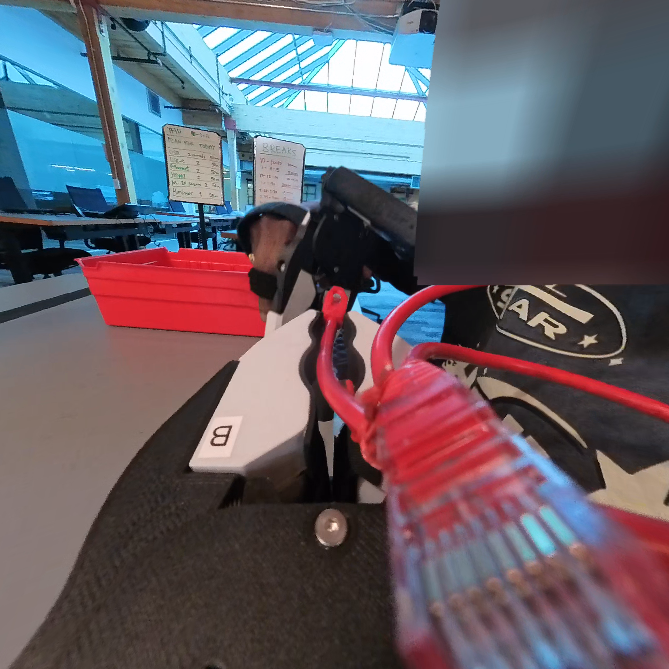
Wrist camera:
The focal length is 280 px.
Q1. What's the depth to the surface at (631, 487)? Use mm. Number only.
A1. 131

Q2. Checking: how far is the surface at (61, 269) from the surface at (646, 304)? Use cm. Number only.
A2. 332.1

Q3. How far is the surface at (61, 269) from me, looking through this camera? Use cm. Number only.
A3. 233.7

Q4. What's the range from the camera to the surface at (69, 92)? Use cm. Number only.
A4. 424.9

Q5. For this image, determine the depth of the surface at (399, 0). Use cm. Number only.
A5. 306.1

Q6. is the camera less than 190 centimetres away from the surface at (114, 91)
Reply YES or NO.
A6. NO

